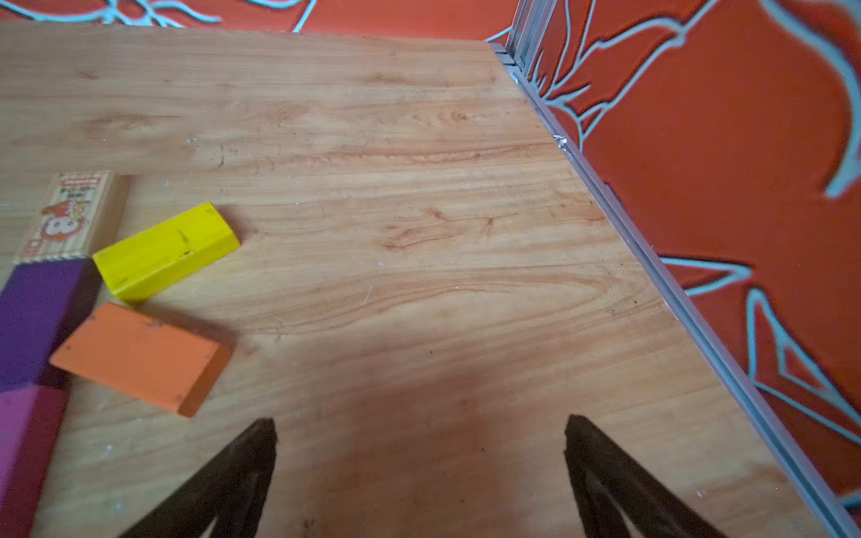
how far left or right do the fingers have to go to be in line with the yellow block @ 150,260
5.8 inches to the left

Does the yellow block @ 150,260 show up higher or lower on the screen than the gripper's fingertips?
higher

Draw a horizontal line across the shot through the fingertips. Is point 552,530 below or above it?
below

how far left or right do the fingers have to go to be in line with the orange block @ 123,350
5.3 inches to the left

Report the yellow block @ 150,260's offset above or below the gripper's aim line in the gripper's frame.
0.7 inches up

